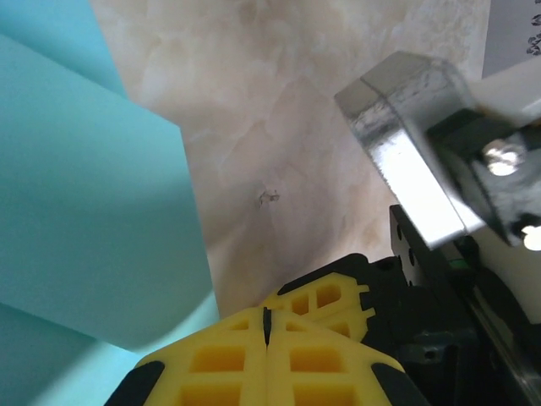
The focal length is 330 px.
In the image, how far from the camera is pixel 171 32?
0.306 feet

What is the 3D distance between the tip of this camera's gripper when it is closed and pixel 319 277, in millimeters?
41

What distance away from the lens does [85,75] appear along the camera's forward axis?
78 mm

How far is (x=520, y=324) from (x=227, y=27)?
0.401ft

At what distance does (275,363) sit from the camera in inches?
2.50

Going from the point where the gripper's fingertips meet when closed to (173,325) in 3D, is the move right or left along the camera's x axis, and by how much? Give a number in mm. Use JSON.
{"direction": "left", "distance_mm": 31}

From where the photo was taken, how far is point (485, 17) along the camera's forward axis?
15.28 inches

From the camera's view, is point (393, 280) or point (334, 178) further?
point (334, 178)

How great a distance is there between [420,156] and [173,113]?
0.068 m

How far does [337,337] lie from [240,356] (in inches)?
0.86

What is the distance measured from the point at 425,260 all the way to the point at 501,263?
0.82 inches

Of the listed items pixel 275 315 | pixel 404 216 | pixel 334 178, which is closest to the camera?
pixel 275 315

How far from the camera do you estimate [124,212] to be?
90 millimetres

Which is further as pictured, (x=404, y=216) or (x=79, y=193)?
(x=404, y=216)

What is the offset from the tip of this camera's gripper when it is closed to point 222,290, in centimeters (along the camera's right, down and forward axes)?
(-1.7, -0.2, 3.2)

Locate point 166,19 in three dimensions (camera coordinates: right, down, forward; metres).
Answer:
(-0.027, -0.052, 0.091)

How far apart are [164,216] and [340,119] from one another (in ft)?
0.361

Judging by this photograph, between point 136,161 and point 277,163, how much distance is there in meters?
0.063

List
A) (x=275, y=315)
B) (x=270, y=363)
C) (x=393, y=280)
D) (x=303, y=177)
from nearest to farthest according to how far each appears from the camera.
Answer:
(x=270, y=363) → (x=275, y=315) → (x=393, y=280) → (x=303, y=177)

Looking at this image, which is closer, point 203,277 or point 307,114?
point 203,277

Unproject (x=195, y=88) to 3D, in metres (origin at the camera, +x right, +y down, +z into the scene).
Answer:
(-0.021, -0.036, 0.102)

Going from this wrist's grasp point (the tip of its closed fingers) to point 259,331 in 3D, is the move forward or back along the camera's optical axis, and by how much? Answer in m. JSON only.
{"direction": "back", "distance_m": 0.017}

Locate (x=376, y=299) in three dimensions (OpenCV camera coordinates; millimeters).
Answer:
(36, 30, 106)

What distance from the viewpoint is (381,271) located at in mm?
116

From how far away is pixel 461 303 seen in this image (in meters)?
0.094

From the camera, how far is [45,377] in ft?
0.271

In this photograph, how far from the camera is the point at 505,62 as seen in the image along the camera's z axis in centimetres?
46.8
